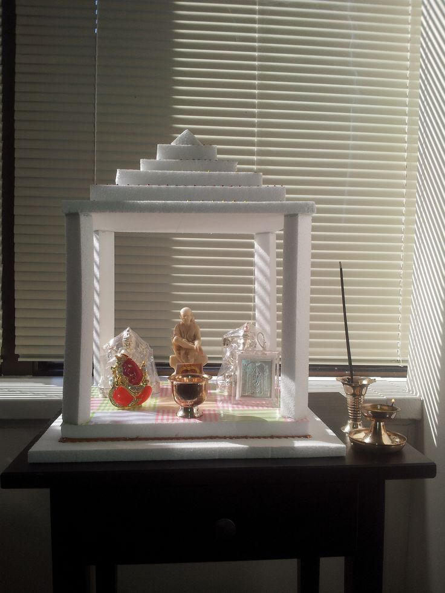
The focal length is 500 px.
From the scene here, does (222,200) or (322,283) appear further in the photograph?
(322,283)

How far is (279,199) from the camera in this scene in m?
1.03

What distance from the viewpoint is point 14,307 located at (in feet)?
4.97

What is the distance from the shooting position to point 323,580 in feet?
5.03

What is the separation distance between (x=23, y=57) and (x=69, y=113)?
0.21m

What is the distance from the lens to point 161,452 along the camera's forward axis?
35.6 inches

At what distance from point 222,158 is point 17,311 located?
77cm

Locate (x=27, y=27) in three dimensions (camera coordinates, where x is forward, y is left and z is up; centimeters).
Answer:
(146, 57, 78)

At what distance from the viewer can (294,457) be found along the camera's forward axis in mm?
930

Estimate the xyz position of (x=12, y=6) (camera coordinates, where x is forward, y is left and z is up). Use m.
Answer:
(1.47, 0.61, 0.85)

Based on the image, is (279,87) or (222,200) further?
(279,87)

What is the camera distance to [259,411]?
104cm

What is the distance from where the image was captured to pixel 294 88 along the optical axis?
153cm

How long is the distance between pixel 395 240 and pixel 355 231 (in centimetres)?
13

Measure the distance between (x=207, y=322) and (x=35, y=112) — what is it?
803 millimetres

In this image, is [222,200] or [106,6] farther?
[106,6]

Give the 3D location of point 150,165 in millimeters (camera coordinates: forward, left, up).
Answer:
(1060, 151, 275)

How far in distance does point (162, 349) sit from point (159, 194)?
660 mm

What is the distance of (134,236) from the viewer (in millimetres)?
1527

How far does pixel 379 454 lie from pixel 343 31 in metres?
1.25

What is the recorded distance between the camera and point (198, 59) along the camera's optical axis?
59.6 inches
